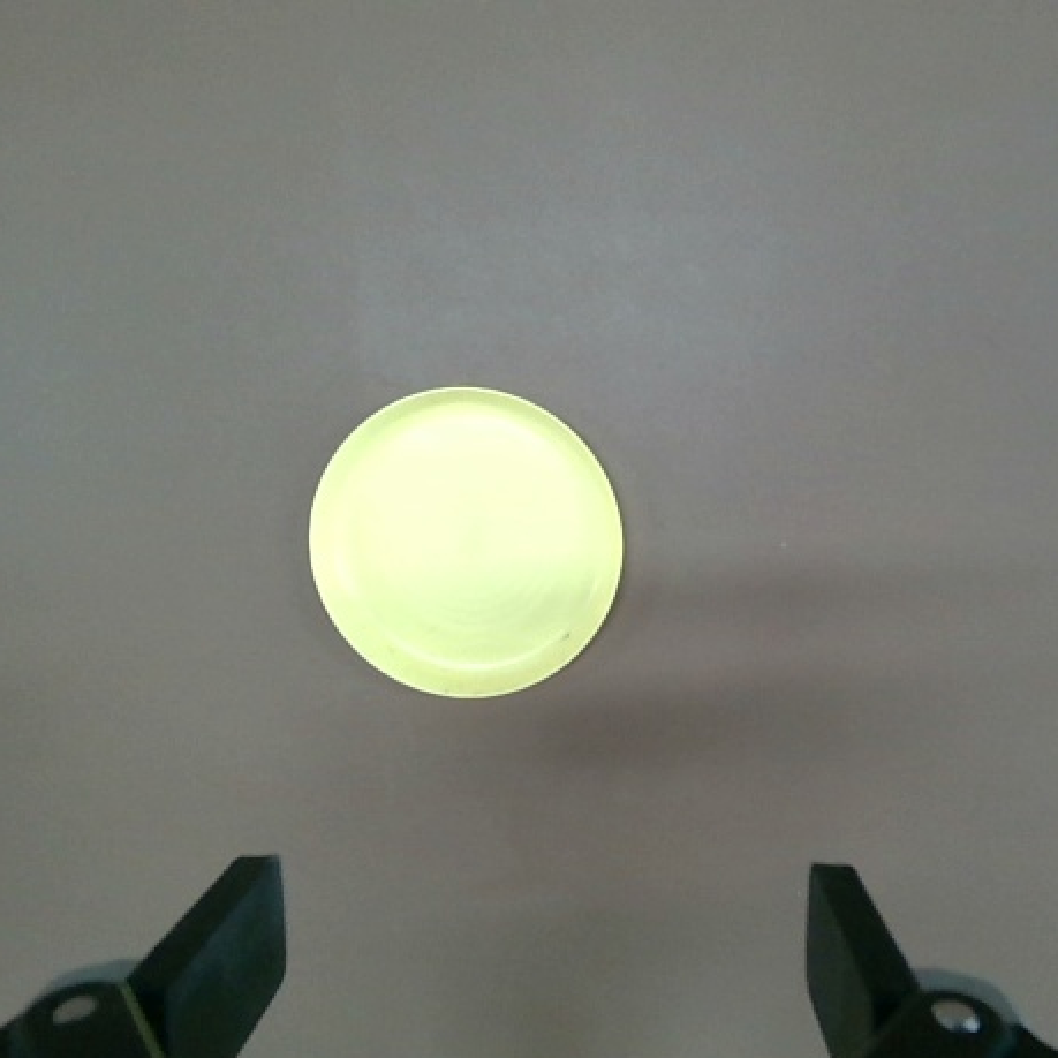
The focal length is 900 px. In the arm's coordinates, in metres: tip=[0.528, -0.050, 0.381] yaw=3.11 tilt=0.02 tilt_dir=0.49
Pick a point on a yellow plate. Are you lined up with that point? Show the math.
Yellow plate: at (464, 519)
Where the gripper would land: (600, 576)
Error right in the image ≈ -0.082 m
Error up in the image ≈ 0.034 m
Image right, in the arm's axes = (cos(yaw), sin(yaw)) = (cos(3.11), sin(3.11)) = (-1.000, 0.032)
Image up, in the arm's axes = (-sin(yaw), cos(yaw)) = (-0.032, -1.000)
Move = error right × image right + error up × image up = -0.082 × (-1.000, 0.032) + 0.034 × (-0.032, -1.000) = (0.081, -0.037) m
New position = tip + move = (0.528, -0.050) + (0.081, -0.037) = (0.609, -0.087) m
Distance to move = √(0.081² + (-0.037)²) = 0.089 m
Lined up (within 0.02 m)? 0.089 ≥ 0.02, so no
